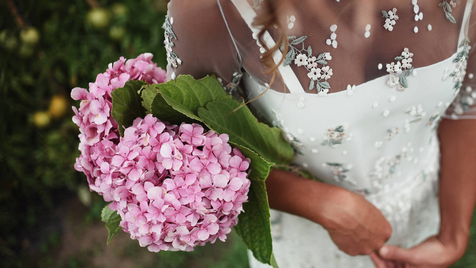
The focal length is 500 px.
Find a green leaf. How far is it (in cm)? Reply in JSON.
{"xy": [246, 130], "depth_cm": 57.5}
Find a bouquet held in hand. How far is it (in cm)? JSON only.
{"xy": [176, 158], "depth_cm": 50.1}
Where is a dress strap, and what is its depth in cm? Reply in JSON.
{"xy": [267, 37], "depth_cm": 52.0}
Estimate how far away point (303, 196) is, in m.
0.619
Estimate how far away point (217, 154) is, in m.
0.523
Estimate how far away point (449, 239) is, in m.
0.788
